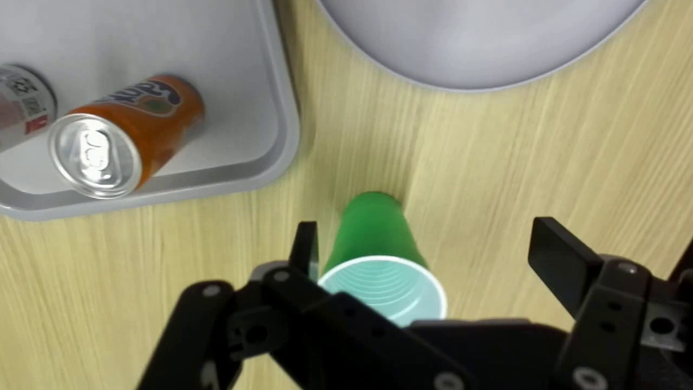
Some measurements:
How distant is the round grey plate at x=461, y=45 from the gray tray at x=97, y=44 in metres? Format: JSON -> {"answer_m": 0.275}
narrower than 0.14 meters, the Fanta can at x=119, y=136? Format: JSON -> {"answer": true}
Along its longest axis, how long is the Fanta can at x=119, y=136 in metres? Format: JSON -> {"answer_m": 0.110}
Would you say the Fanta can at x=119, y=136 or the round grey plate is farther from the camera? Format: JSON -> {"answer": "round grey plate"}
